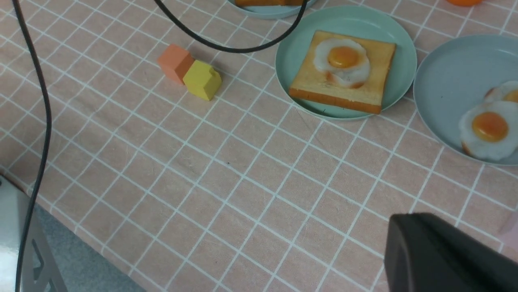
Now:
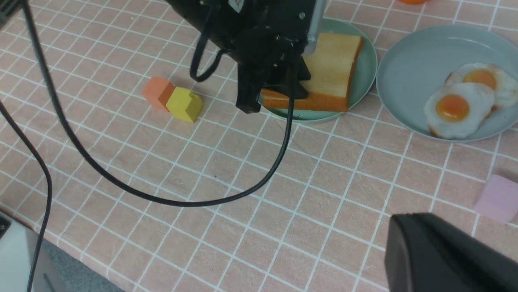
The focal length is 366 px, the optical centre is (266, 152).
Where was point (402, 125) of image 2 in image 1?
[433, 137]
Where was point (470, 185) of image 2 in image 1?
[497, 212]
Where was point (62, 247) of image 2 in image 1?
[55, 216]
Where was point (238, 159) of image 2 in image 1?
[254, 148]
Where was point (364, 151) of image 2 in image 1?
[390, 158]
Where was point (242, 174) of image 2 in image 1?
[256, 164]
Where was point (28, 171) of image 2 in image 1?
[23, 128]
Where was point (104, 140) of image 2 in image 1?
[110, 105]
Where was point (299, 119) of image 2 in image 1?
[324, 114]
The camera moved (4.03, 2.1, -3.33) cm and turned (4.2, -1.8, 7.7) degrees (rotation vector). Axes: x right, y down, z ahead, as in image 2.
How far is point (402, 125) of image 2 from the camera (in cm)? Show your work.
Same point in image 1: (433, 137)
Lens distortion: small
With the camera's turn undone = (433, 137) rotated by (-4.2, 1.8, -7.7) degrees = (445, 140)
Disparity in x = 445 − 402 = 43 px
Pixels from centre = 445 − 266 = 179 px
Depth = (focal length × move right − pixels from centre × move ahead) ÷ disparity = (366 × 4.03 − 179 × (-3.33)) ÷ 43 = (1474.98 − (-596.07)) ÷ 43 = 2071.05 ÷ 43 = 48.2 cm
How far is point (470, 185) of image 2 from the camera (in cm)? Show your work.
Same point in image 1: (497, 212)
Lens distortion: small
With the camera's turn undone = (497, 212) rotated by (-4.2, 1.8, -7.7) degrees = (524, 208)
Disparity in x = 524 − 470 = 54 px
Pixels from centre = 524 − 266 = 258 px
Depth = (focal length × move right − pixels from centre × move ahead) ÷ disparity = (366 × 4.03 − 258 × (-3.33)) ÷ 54 = (1474.98 − (-859.14)) ÷ 54 = 2334.12 ÷ 54 = 43.2 cm
